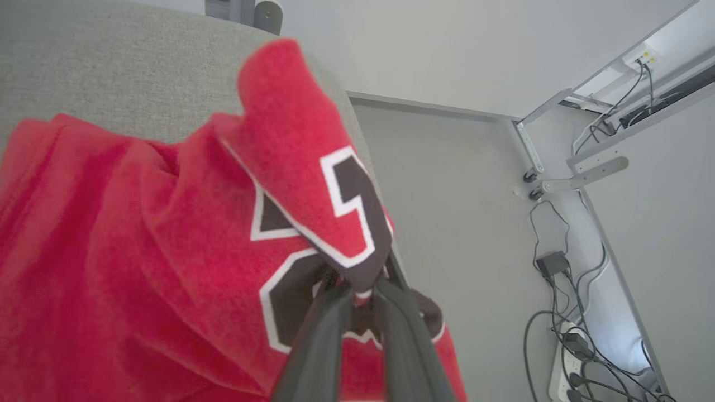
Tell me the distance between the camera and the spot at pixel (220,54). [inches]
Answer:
11.0in
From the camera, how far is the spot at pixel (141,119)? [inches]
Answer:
8.3in
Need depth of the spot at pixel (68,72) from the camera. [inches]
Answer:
7.9in
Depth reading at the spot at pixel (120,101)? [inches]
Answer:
8.2in
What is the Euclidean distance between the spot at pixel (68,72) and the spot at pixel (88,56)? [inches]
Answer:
0.9in
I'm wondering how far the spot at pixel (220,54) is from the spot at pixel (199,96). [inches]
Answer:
2.6in
